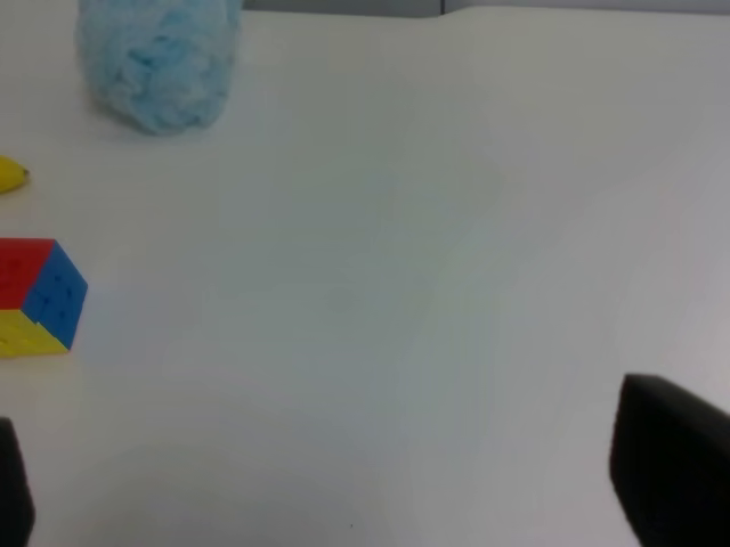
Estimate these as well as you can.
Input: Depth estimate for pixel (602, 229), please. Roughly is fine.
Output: The range from the camera to pixel (602, 229) is 477 millimeters.
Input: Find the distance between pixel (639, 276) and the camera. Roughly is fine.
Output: Measured from the camera, pixel (639, 276) is 450 millimeters away.
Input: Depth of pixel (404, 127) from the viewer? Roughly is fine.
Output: The camera depth at pixel (404, 127) is 562 millimeters.
